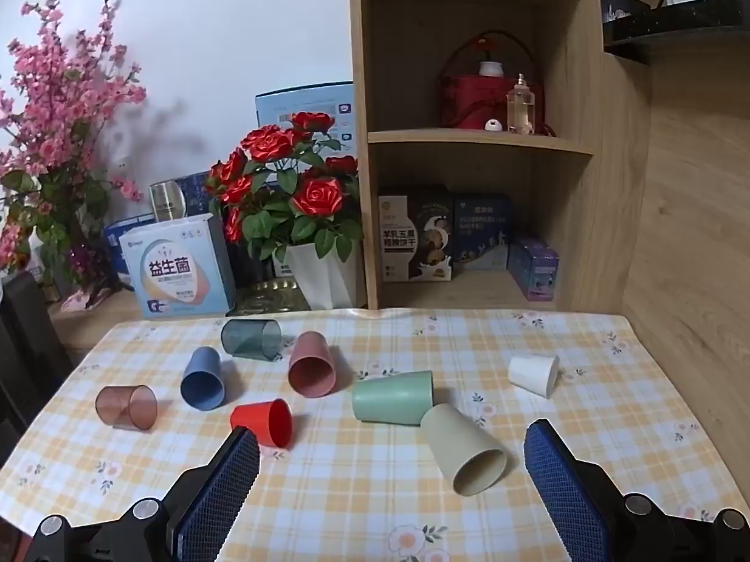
<question>Is the white cup at (534, 374) more or less of a hazard to an arm working on the right side of the view than to one on the left?
A. less
B. more</question>
<answer>B</answer>
<question>Hit the blue cup at (203, 379) sideways toward the nearest side edge of the frame. Which way is that, left or right?
A. right
B. left</question>
<answer>B</answer>
<question>Once the image is turned upside down by a half-turn rotation, is the red cup at (264, 422) on the right or left of the green cup at (394, 397)?
A. right
B. left</question>
<answer>A</answer>
<question>If you ran a tape measure from the lens to each object, which of the blue cup at (203, 379) or the beige cup at (468, 451) would give the smaller reading?
A. the blue cup
B. the beige cup</question>
<answer>B</answer>
<question>In a horizontally flipped print of this photo, which half, left or right, should you tell a friend to check for the white cup at (534, 374)?
A. right
B. left</question>
<answer>B</answer>
